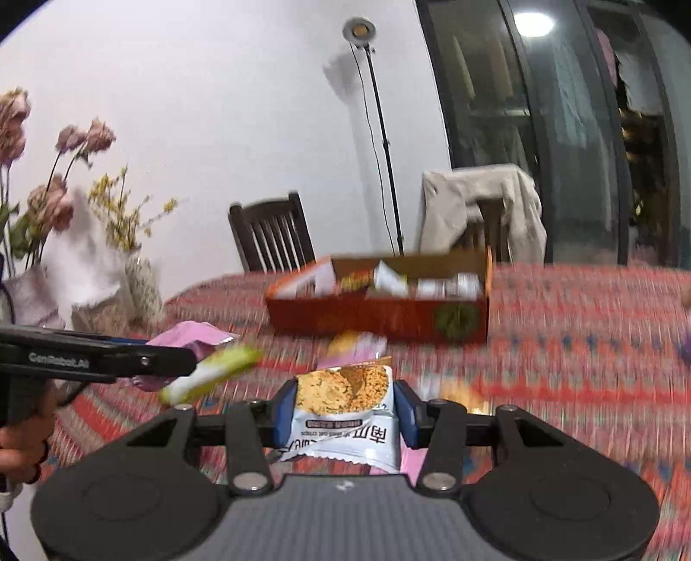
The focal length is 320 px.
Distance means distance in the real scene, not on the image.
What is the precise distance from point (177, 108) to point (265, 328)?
2.717ft

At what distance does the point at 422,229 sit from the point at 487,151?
0.990 metres

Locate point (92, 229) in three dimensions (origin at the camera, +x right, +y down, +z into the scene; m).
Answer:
(-0.634, -0.206, 0.596)

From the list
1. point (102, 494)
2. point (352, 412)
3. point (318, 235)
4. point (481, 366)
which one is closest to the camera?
point (102, 494)

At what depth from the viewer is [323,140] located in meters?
1.560

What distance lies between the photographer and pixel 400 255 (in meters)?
0.595

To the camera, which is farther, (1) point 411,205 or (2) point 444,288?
(1) point 411,205

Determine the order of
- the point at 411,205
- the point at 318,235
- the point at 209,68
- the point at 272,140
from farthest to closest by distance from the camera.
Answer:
the point at 411,205, the point at 318,235, the point at 272,140, the point at 209,68

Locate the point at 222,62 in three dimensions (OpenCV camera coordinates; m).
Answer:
(-0.477, -0.959, 0.887)

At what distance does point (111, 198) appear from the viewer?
2.028ft

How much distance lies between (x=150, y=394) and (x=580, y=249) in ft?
7.981

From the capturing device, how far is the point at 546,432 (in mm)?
70

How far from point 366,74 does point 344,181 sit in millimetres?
780

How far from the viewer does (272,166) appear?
1.220m

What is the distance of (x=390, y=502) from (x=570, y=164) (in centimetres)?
256.3

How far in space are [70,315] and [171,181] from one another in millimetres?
496

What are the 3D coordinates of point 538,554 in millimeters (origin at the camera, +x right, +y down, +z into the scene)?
(29, 37, 31)

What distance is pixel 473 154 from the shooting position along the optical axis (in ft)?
5.833

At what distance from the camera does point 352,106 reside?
1.760m

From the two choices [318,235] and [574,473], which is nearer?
[574,473]

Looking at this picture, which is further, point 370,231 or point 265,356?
point 370,231

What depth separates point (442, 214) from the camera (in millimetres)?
1240

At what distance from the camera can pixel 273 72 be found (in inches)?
45.10
